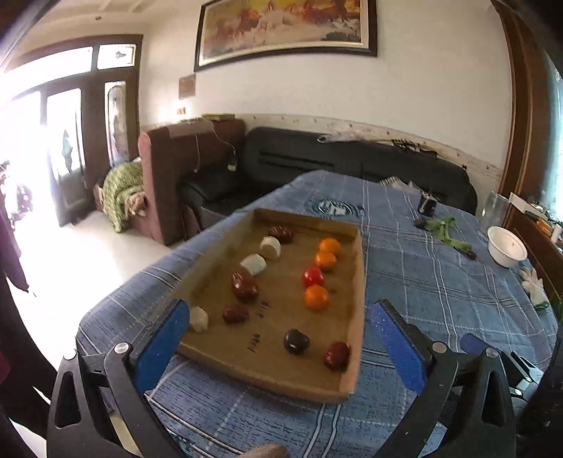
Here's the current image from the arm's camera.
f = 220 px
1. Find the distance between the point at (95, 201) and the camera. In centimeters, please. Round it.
Roughly 198 centimeters
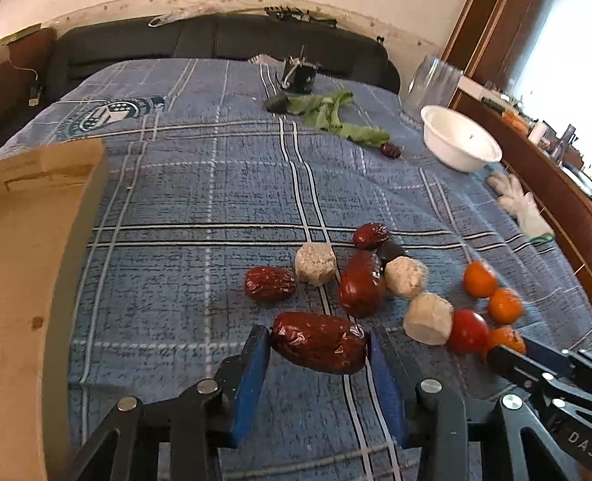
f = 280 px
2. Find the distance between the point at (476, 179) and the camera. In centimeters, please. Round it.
Roughly 36 centimeters
